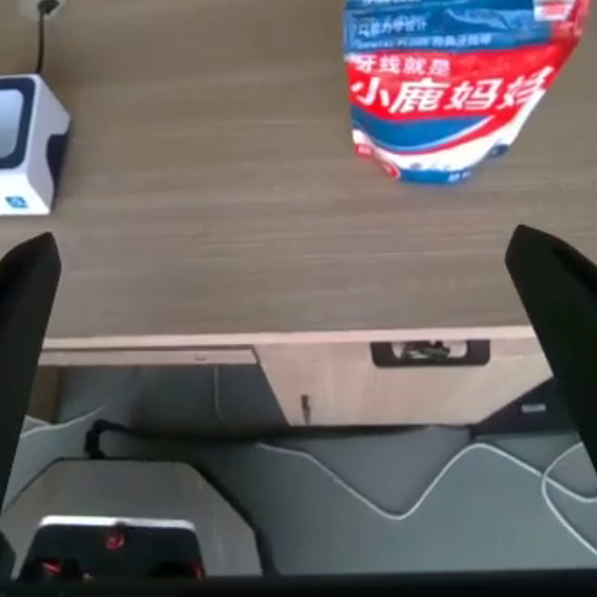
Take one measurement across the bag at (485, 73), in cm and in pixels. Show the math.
Actual span ~ 14.0 cm
Edges: (350, 86), (561, 66)
Apparent span = sqrt((561 - 350)**2 + (86 - 66)**2) = 212 px
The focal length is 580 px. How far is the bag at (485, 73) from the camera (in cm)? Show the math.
Distance from the camera = focal length * actual span / apparent span = 580 * 14.0 / 212 = 38.3 cm
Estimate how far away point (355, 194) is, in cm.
50.1
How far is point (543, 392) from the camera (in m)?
1.079
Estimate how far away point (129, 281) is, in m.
0.498
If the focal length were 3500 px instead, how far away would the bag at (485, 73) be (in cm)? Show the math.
Distance from the camera = focal length * actual span / apparent span = 3500 * 14.0 / 212 = 231.1 cm
